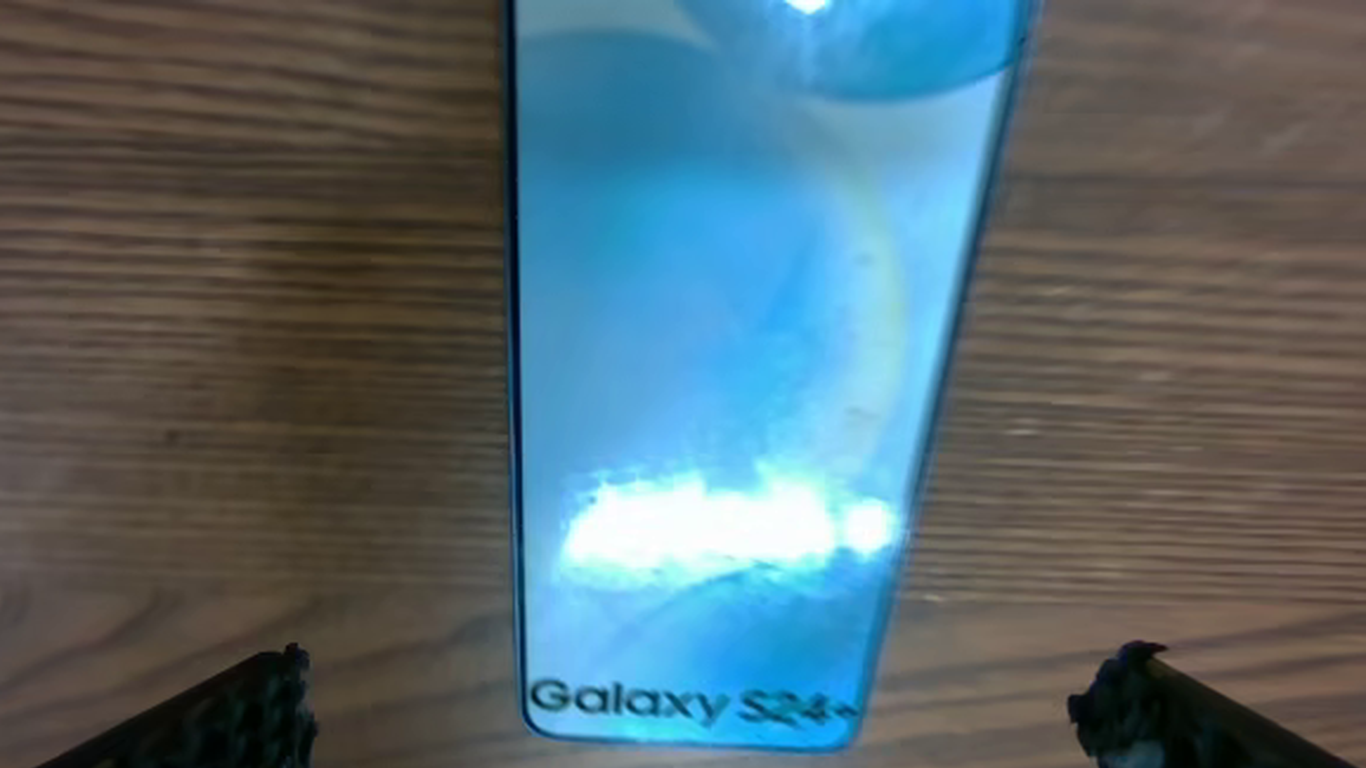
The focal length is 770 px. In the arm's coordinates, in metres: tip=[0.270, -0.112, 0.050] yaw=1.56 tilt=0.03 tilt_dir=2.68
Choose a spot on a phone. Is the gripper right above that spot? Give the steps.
Phone: pixel (755, 138)
Where the gripper would land: (666, 500)
Gap right in the image ≈ 0.012 m
Gap up in the image ≈ 0.062 m
Image right, in the arm's axes = (cos(yaw), sin(yaw)) = (cos(1.56), sin(1.56)) = (0.011, 1.000)
Image up, in the arm's axes = (-sin(yaw), cos(yaw)) = (-1.000, 0.011)
Move = gap right × image right + gap up × image up = 0.012 × (0.011, 1.000) + 0.062 × (-1.000, 0.011) = (-0.062, 0.013) m
New position = tip + move = (0.270, -0.112) + (-0.062, 0.013) = (0.208, -0.099) m
Length of the move = √((-0.062)² + 0.013²) = 0.063 m
Lined up (within 0.02 m)? 0.063 ≥ 0.02, so no
